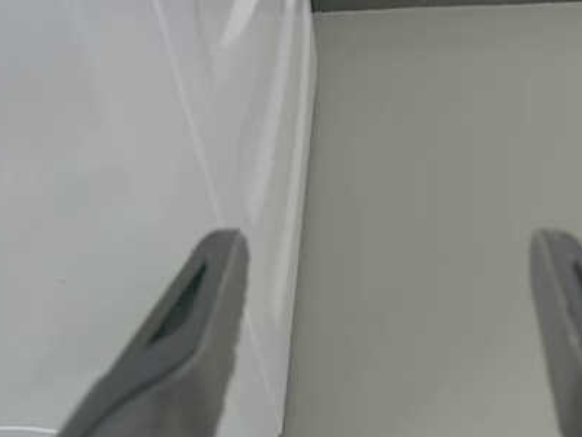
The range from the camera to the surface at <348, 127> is 0.714 m.
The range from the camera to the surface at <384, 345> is 0.539 m.
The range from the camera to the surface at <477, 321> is 0.541 m.
